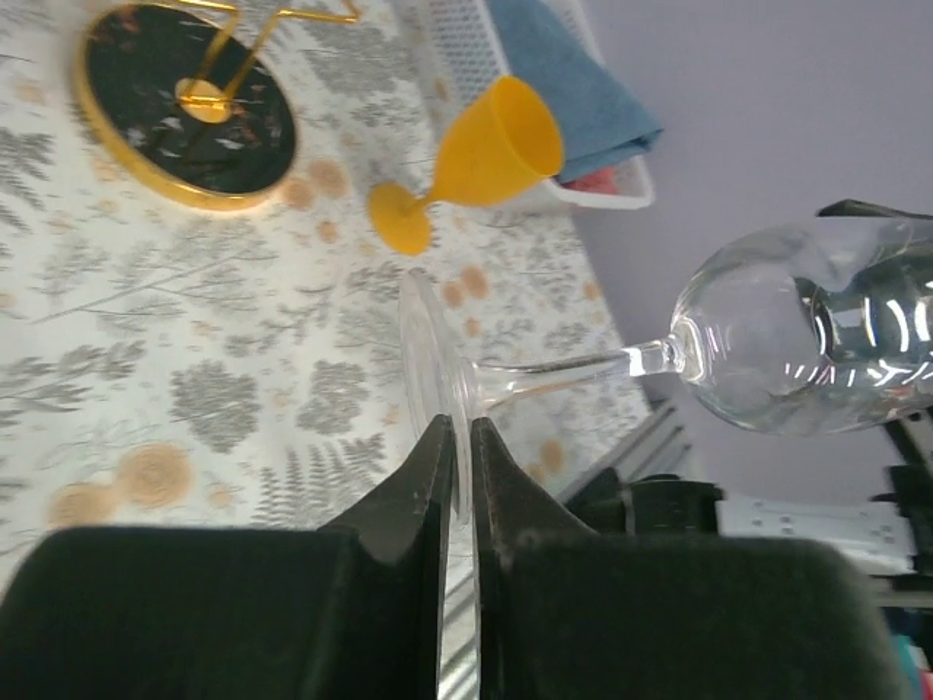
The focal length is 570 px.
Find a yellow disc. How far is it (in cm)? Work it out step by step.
Position in the image: (397, 218)
Endpoints: (382, 184), (416, 252)
Size in the image = √((416 - 382)² + (252 - 184)²) = 76 px
Real size ≈ 7.2 cm
Depth = focal length · real size / size in the image = 570 · 7.2 / 76 = 54.0 cm
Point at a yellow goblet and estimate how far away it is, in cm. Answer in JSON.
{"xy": [503, 145], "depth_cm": 41.2}
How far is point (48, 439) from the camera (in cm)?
30.9
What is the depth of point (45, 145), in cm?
34.9
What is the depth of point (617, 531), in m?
0.536
